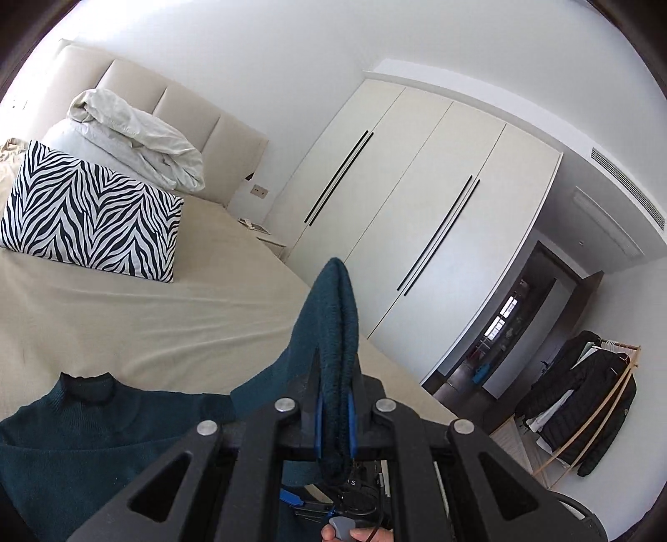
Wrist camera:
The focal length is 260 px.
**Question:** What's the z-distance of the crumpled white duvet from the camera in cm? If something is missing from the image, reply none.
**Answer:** About 50.4 centimeters

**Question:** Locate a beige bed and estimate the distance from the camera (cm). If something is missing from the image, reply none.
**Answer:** (125, 317), 40.5 centimeters

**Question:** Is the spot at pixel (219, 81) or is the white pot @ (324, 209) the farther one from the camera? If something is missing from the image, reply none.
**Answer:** none

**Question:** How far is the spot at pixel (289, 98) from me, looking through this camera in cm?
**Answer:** About 170.3 centimeters

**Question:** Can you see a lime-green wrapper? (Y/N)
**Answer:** N

